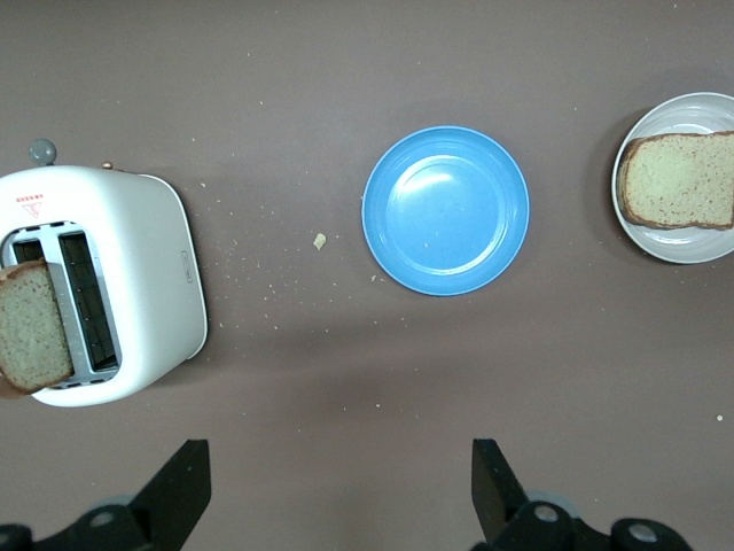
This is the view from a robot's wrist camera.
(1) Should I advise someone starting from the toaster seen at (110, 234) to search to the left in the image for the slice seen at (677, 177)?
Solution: No.
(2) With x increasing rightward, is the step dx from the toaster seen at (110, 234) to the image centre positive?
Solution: Yes.
